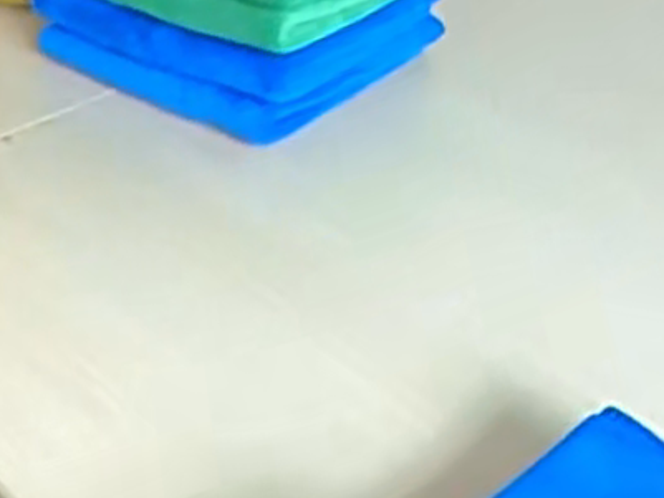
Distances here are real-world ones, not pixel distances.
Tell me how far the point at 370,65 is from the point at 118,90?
145 millimetres

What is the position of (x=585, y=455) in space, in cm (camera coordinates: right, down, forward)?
(8.4, 6.9, 39.1)

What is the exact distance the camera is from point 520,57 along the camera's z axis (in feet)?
4.026

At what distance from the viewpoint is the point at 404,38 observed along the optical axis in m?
0.678

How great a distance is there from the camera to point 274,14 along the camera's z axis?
1.810 ft

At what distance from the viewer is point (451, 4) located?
3.829 feet

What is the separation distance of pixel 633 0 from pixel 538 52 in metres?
0.118

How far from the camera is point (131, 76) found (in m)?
0.626

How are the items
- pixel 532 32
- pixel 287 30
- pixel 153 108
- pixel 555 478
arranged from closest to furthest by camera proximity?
pixel 555 478 < pixel 287 30 < pixel 153 108 < pixel 532 32

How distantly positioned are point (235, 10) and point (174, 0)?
44 mm

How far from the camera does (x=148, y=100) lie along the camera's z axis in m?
0.631

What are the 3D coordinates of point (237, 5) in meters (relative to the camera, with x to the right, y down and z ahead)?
(-0.047, -0.123, 0.563)

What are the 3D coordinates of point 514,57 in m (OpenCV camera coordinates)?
(0.193, -0.205, 1.223)

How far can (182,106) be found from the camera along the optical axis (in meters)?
0.620

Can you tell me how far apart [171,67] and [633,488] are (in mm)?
339

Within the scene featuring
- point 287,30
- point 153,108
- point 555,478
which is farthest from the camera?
point 153,108

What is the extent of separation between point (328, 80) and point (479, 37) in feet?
2.068

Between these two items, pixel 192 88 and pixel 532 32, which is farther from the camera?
pixel 532 32

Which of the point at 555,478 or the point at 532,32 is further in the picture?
the point at 532,32

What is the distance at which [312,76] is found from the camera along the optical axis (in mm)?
595

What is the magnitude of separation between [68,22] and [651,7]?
2.638 ft

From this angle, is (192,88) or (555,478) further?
(192,88)

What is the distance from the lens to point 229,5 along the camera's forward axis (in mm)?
568
